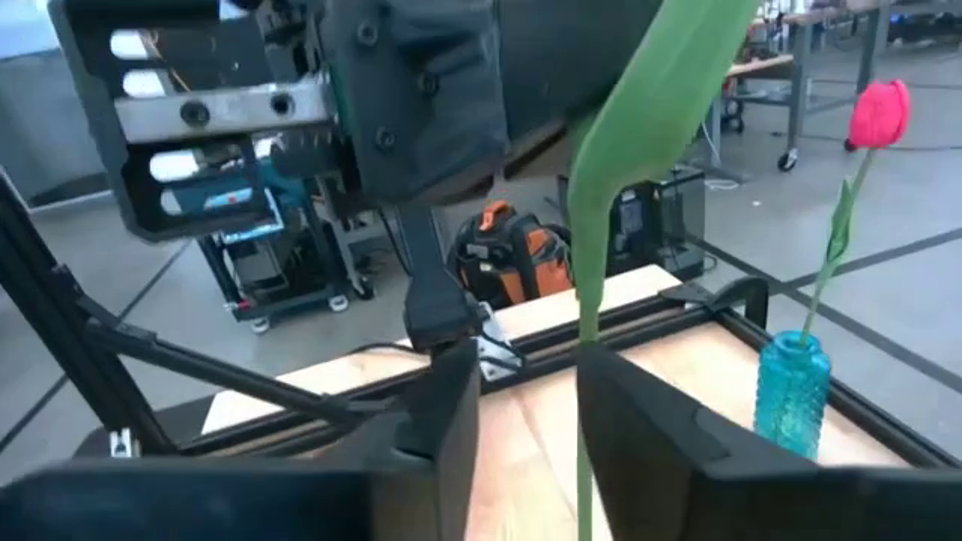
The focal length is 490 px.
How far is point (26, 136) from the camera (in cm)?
408.6
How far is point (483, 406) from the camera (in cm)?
61.2
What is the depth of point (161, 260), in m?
3.86
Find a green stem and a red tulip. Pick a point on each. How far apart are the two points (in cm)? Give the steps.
Green stem: pixel (830, 265), depth ≈ 38.4 cm
Red tulip: pixel (883, 105), depth ≈ 34.0 cm
Offset in the image plane ≈ 11.2 cm
Depth offset = 38.4 − 34.0 = 4.4 cm
Distance = √(offset in the image plane² + depth offset²) = √(11.2² + 4.4²) = 12.0 cm
